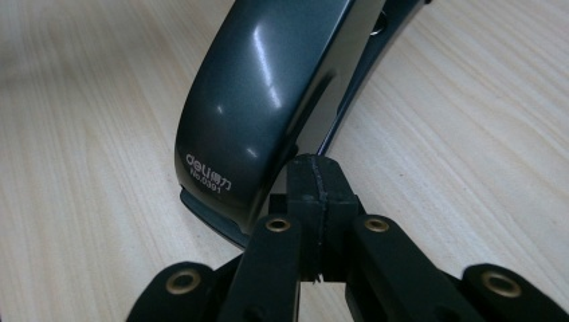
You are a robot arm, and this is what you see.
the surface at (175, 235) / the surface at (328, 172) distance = 0.09 m
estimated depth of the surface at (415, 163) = 0.15 m
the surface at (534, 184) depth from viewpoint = 0.14 m
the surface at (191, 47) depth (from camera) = 0.19 m
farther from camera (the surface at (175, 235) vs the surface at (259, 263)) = the surface at (175, 235)
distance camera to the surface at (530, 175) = 0.14 m
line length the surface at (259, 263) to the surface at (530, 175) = 0.15 m
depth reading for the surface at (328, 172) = 0.09 m
